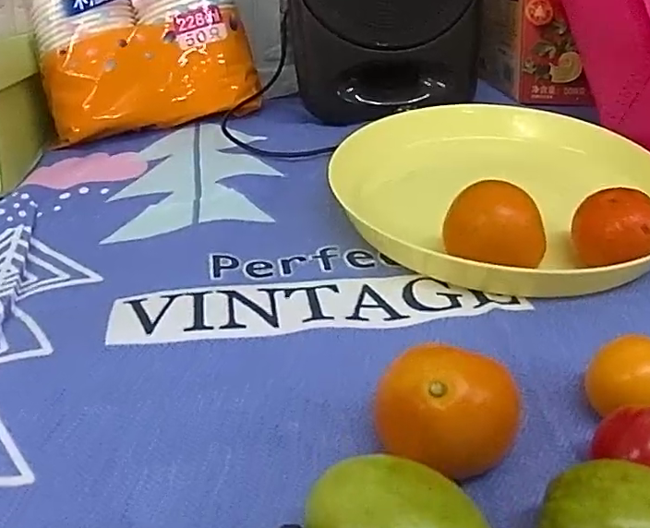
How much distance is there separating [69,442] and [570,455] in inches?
6.37

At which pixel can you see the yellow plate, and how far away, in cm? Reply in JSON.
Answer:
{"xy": [397, 173], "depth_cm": 37.5}

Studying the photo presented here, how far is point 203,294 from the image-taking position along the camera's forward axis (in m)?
0.283

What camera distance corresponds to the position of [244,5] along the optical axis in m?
0.531

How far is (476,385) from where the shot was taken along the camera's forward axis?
183 mm

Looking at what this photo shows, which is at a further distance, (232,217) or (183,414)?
(232,217)

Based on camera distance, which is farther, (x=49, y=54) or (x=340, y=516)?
(x=49, y=54)

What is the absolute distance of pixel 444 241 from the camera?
283mm

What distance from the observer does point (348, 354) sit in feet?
0.817

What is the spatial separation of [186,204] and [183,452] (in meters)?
0.184

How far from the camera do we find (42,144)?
1.480 feet

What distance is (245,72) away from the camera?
470mm

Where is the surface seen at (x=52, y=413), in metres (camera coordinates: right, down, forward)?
(-0.096, 0.048, 0.223)

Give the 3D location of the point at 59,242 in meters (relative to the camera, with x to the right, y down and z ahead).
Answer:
(-0.139, -0.015, 0.343)

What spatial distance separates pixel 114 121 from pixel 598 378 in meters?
0.357

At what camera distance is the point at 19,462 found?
20.4cm

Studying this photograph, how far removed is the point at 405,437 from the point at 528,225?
125mm

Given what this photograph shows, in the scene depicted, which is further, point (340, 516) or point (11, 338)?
point (11, 338)
